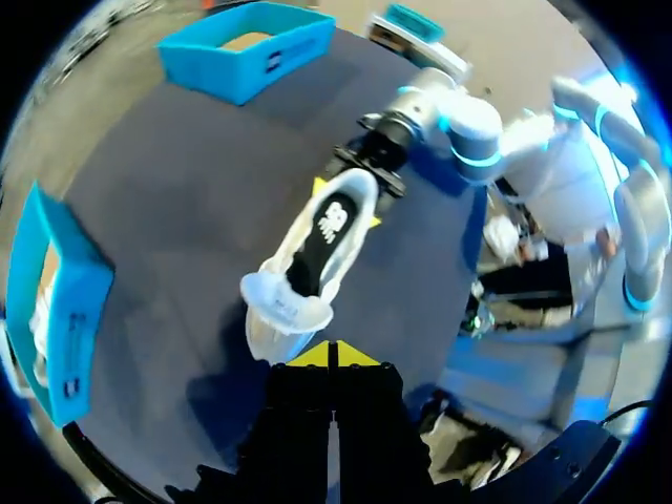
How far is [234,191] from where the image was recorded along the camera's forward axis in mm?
332

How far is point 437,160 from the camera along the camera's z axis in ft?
1.56

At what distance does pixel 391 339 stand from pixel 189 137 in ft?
1.78

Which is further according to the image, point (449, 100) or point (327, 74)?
point (327, 74)

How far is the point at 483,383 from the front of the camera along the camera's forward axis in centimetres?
48.5

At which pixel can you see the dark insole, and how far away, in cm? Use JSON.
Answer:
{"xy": [334, 219], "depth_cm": 32.4}

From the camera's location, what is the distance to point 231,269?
0.31 meters

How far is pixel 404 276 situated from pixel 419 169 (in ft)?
0.82

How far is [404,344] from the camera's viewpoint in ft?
1.20

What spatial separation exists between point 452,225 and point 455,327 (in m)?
0.22

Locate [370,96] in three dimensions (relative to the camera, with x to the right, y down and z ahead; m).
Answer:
(0.093, -0.420, 0.462)

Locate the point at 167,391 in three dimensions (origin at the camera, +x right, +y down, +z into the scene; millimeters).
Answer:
(-279, 224, 240)

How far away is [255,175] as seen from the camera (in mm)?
347

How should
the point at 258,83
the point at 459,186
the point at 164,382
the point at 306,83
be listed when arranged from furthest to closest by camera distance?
the point at 459,186 > the point at 306,83 > the point at 258,83 > the point at 164,382

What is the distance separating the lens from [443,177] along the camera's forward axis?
1.538 ft

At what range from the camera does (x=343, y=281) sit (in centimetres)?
35.7

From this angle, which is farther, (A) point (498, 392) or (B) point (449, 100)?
(A) point (498, 392)

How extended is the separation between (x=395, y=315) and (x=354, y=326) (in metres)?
0.08
